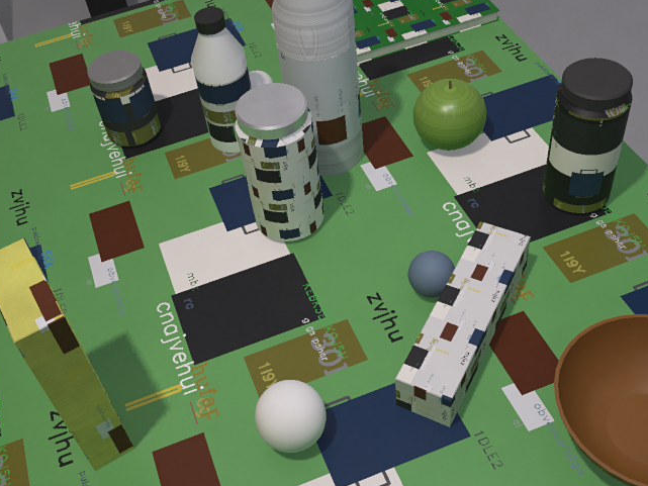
| which nearer the ball near (430, 273) or the surface at (73, 98) | the ball near (430, 273) |
| which nearer the surface at (463, 74) or the box near (462, 324) | the box near (462, 324) |
| which nearer the surface at (495, 132) or the jar near (586, 134) | the jar near (586, 134) |
